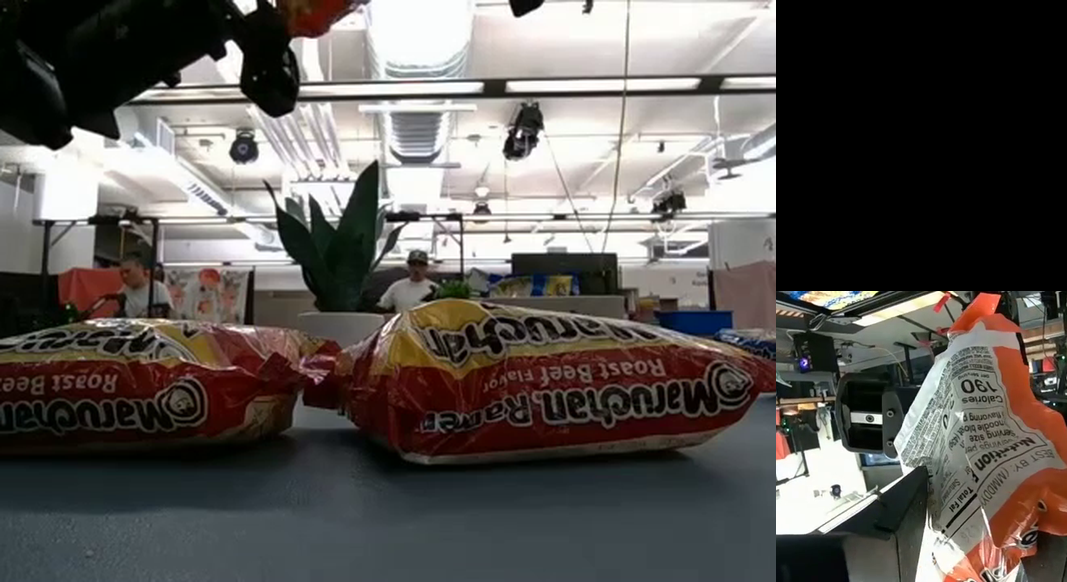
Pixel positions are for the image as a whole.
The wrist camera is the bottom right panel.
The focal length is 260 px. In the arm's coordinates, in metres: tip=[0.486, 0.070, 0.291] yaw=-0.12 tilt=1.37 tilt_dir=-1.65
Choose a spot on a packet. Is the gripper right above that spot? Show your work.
Packet: at (1012, 453)
Where the gripper would land: (951, 371)
Gap right in the image ≈ 0.013 m
Gap up in the image ≈ 0.027 m (measured parallel to the ground, though from here the point appears below the landing spot)
Image right, in the arm's axes = (cos(yaw), sin(yaw)) = (cos(-0.12), sin(-0.12)) = (0.993, -0.120)
Image up, in the arm's axes = (-sin(yaw), cos(yaw)) = (0.120, 0.993)
Move = gap right * image right + gap up * image up = 0.013 * (0.993, -0.120) + 0.027 * (0.120, 0.993) = (0.016, 0.025) m
New position = tip + move = (0.486, 0.070) + (0.016, 0.025) = (0.502, 0.095) m
Distance to move = sqrt(0.016^2 + 0.025^2) = 0.030 m
Lined up (within 0.02 m)? 0.030 >= 0.02, so no
